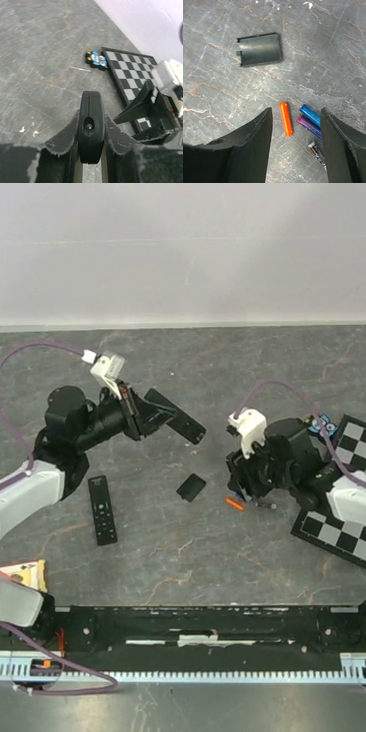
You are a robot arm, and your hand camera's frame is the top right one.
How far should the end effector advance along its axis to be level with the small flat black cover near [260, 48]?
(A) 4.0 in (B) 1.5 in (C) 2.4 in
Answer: A
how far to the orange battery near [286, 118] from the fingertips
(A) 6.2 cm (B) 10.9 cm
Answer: A
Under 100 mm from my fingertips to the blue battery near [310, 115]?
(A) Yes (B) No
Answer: A
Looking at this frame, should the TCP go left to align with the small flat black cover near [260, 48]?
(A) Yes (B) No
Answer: A
